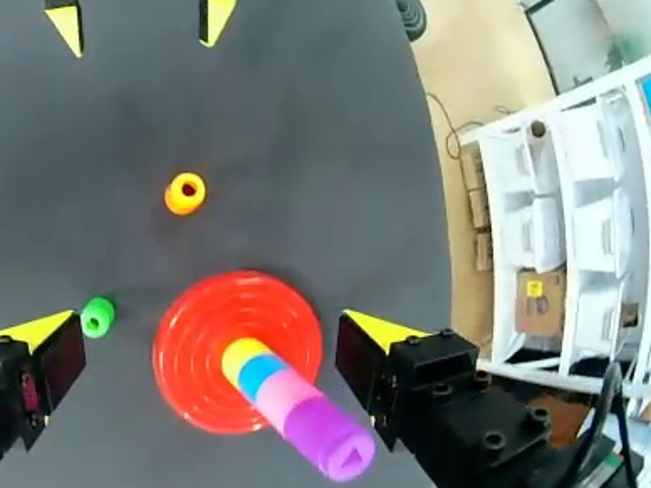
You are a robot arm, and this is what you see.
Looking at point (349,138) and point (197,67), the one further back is point (349,138).
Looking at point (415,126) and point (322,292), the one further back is point (415,126).
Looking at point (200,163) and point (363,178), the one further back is point (363,178).
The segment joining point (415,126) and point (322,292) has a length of 252 millimetres.
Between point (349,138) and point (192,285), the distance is 242 millimetres.
